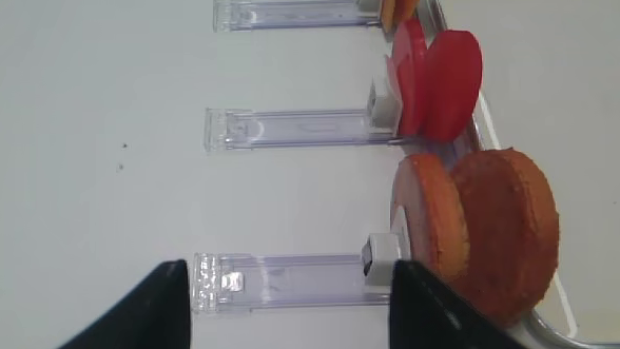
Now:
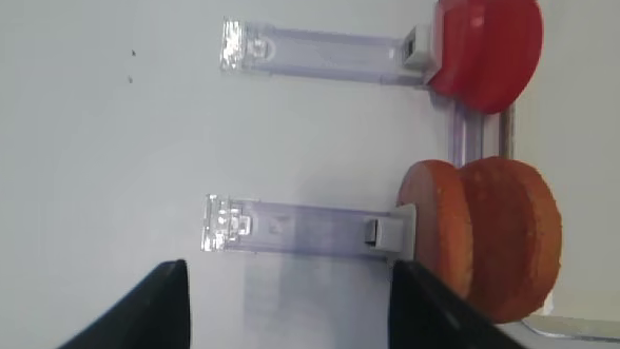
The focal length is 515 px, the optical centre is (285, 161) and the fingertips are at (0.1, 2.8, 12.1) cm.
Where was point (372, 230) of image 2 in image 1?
[368, 250]
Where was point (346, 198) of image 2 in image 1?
[339, 245]
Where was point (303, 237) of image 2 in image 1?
[299, 287]
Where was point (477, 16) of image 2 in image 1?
[421, 51]
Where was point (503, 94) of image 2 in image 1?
[459, 113]
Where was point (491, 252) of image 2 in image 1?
[490, 236]
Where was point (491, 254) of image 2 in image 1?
[490, 238]
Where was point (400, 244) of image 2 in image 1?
[396, 254]
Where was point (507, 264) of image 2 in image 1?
[506, 236]
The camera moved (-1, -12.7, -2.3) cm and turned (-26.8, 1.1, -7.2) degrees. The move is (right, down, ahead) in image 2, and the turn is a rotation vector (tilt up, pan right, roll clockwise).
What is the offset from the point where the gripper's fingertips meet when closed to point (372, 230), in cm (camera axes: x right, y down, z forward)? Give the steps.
In image 1: (368, 250)
Lens distortion: small
With the camera's turn undone = (368, 250) rotated by (26.8, -1.1, 7.2) degrees = (363, 14)
Disparity in y = 14 − 230 = -216 px
Pixels from centre = 14 − 161 = -147 px
Depth = (focal length × move down − pixels from centre × move ahead) / disparity = (515 × (-12.7) − (-147) × (-2.3)) / (-216) = (-6540.5 − 338.1) / (-216) = -6878.6 / (-216) = 31.8 cm
Right of the camera = (x − centre x) × depth / focal length = (372 − 285) × 31.8 / 515 = 5.4 cm
Down from the camera = (y − centre y) × depth / focal length = (230 − 161) × 31.8 / 515 = 4.3 cm
Offset = (right, down, depth) − fingertips = (5.4, 4.3, 31.8) − (0.1, 2.8, 12.1) = (5.3, 1.5, 19.7) cm
Is that point where the fingertips would close? no
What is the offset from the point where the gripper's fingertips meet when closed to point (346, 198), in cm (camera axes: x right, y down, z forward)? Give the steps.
In image 1: (339, 245)
Lens distortion: small
With the camera's turn undone = (339, 245) rotated by (26.8, -1.1, 7.2) degrees = (335, 5)
Disparity in y = 5 − 198 = -193 px
Pixels from centre = 5 − 161 = -156 px
Depth = (focal length × move down − pixels from centre × move ahead) / disparity = (515 × (-12.7) − (-156) × (-2.3)) / (-193) = (-6540.5 − 358.8) / (-193) = -6899.3 / (-193) = 35.7 cm
Right of the camera = (x − centre x) × depth / focal length = (346 − 285) × 35.7 / 515 = 4.2 cm
Down from the camera = (y − centre y) × depth / focal length = (198 − 161) × 35.7 / 515 = 2.6 cm
Offset = (right, down, depth) − fingertips = (4.2, 2.6, 35.7) − (0.1, 2.8, 12.1) = (4.1, -0.2, 23.6) cm
Is that point where the fingertips would close? no
